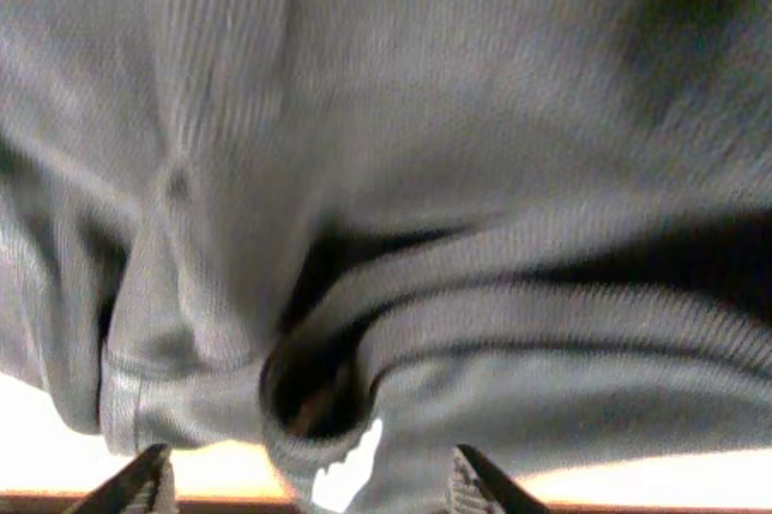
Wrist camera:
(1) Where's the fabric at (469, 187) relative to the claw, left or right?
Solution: right
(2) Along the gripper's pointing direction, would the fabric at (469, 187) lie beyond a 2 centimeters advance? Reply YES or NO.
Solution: YES
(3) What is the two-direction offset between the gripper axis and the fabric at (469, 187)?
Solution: 3.1 centimeters right; 3.9 centimeters up
